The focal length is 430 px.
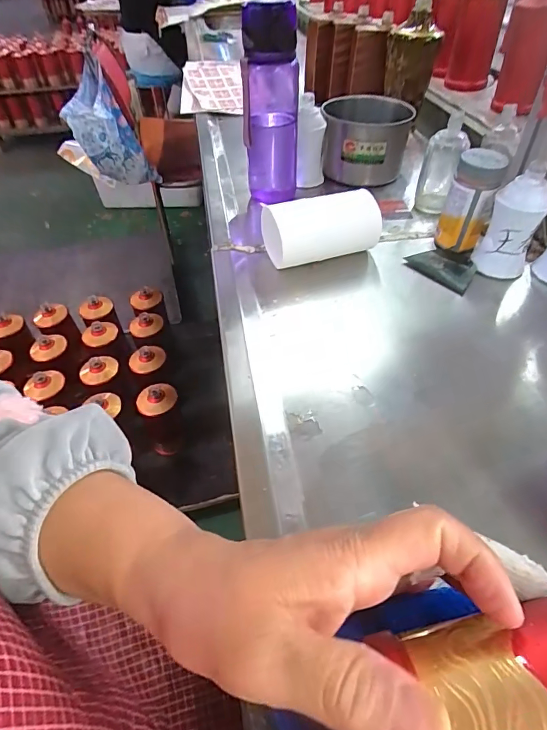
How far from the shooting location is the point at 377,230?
20.06 inches

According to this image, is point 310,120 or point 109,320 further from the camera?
point 109,320

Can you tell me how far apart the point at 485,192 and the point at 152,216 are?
1.804 meters

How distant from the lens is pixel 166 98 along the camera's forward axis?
86.15 inches

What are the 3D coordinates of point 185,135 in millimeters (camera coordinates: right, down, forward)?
(-254, -666, 1237)

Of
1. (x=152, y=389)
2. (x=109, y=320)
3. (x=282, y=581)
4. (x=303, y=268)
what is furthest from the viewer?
(x=109, y=320)

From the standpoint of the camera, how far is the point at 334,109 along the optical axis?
26.42 inches

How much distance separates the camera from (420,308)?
0.569 m

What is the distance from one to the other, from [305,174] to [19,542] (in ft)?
1.983

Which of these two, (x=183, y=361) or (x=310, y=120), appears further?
(x=183, y=361)

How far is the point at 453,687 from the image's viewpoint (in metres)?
0.141

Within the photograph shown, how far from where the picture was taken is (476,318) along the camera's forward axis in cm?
54.5

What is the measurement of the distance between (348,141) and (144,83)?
76.97 inches

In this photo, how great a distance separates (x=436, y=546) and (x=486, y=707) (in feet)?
0.157

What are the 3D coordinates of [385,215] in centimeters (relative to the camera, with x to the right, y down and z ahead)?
(15.8, -21.0, 59.9)

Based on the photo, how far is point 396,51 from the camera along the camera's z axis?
74.7 centimetres

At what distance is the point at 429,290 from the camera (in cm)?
54.6

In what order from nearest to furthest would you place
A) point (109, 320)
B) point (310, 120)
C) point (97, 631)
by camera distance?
point (97, 631) < point (310, 120) < point (109, 320)

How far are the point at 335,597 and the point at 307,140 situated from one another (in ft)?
2.044

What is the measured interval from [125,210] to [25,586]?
2.216 meters

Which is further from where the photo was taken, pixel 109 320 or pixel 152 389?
pixel 109 320

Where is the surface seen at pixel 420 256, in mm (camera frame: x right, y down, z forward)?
(179, -133, 522)

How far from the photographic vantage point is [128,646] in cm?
29.9
